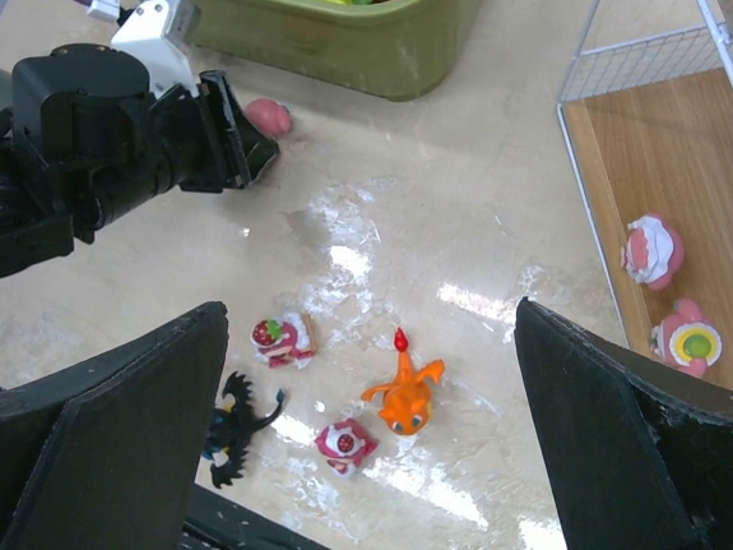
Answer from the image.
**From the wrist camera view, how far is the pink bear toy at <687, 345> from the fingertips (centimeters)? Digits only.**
30.7

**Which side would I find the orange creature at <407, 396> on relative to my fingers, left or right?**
right

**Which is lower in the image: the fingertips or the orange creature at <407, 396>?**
the orange creature at <407, 396>

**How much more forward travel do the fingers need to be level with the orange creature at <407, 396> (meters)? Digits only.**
0.084

